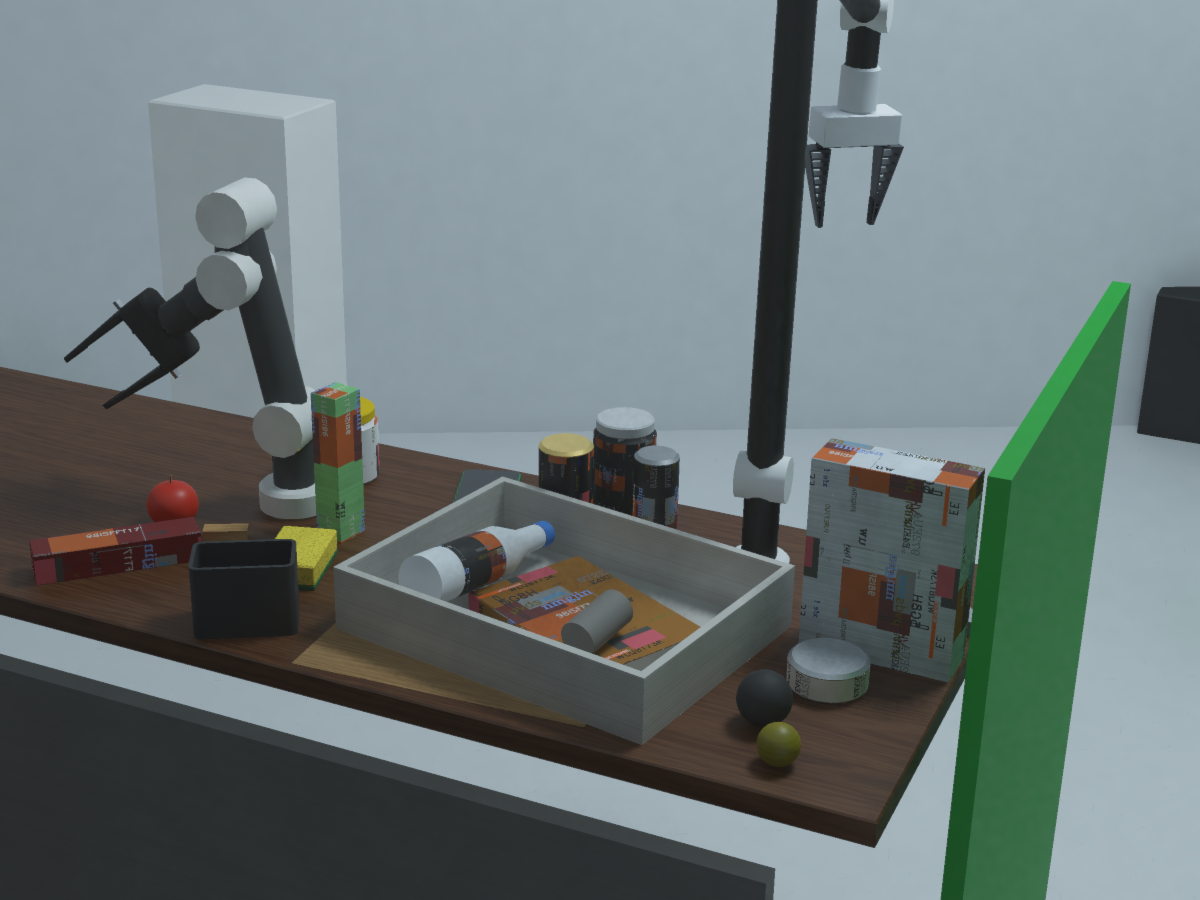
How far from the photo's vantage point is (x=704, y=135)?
4.324 metres

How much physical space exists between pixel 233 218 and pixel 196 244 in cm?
147.3

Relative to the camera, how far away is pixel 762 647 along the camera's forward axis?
1.952 metres

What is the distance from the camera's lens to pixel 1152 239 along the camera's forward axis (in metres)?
4.508

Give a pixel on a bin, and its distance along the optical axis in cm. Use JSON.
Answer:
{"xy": [244, 588], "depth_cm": 193.4}

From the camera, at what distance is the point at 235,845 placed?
1496 millimetres

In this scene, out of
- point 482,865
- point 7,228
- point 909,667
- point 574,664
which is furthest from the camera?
point 7,228

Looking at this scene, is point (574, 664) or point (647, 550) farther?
point (647, 550)

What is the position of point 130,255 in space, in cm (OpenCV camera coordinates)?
(-112.5, -46.6, 433.9)

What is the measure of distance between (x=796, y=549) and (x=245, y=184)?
2.576 ft

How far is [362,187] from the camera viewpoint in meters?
4.314

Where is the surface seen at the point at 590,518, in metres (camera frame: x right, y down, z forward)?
(-0.011, 0.080, 2.106)

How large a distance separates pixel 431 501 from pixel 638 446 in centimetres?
28.2

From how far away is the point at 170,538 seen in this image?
6.886 ft

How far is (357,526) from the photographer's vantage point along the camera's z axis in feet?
7.182

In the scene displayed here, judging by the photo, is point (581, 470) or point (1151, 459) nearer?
point (581, 470)

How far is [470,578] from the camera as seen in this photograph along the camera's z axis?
196.5 cm

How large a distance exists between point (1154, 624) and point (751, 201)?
1.410 meters
